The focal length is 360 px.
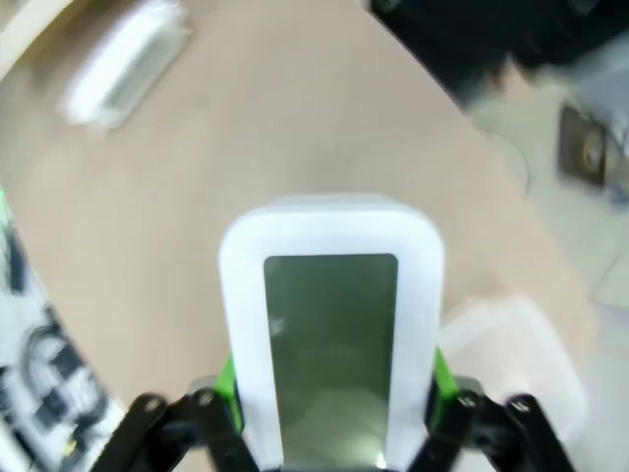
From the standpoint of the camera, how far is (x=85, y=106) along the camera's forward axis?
33.4 centimetres

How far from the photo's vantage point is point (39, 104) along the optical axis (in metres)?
0.419

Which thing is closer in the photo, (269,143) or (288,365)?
(288,365)

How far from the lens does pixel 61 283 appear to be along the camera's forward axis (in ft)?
1.385

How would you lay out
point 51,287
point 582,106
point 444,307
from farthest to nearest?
point 582,106 > point 51,287 > point 444,307

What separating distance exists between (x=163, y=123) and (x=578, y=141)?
5.283 ft

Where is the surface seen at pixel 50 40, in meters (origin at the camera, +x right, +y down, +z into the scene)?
(-0.450, -0.346, 0.413)

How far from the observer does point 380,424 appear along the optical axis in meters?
0.109

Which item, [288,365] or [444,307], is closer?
[288,365]

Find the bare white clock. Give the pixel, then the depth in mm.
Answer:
(332, 324), 102 mm

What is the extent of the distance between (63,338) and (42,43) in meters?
0.539

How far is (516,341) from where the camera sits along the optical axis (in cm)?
33.4

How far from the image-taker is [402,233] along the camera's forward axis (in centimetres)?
9.4

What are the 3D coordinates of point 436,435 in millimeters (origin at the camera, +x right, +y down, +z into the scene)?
(32, 49, 80)

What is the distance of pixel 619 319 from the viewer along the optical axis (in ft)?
3.967

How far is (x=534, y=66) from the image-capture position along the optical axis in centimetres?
40.9

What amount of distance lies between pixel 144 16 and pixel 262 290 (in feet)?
1.322

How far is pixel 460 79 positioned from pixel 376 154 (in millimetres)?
269
